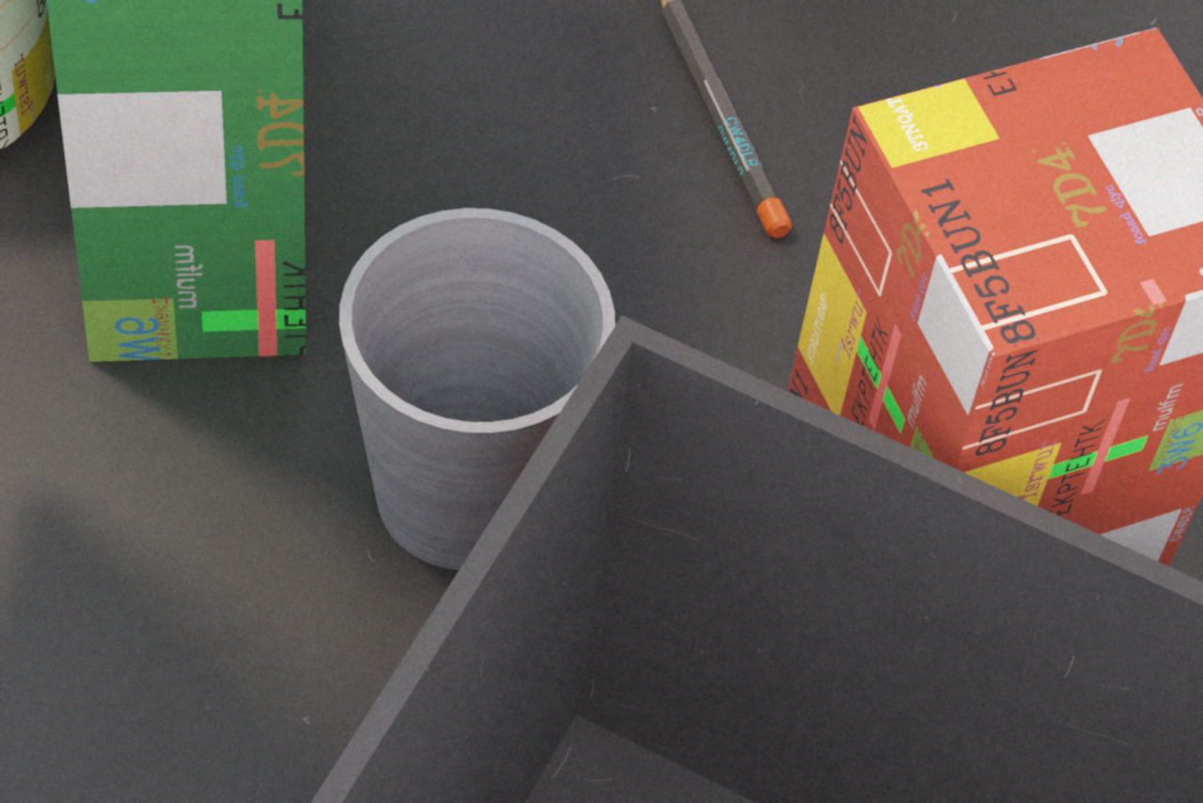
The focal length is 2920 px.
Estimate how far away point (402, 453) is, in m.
0.727
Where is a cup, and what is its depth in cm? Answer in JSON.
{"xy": [464, 356], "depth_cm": 78.1}
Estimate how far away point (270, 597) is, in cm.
76.9
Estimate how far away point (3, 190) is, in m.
0.838
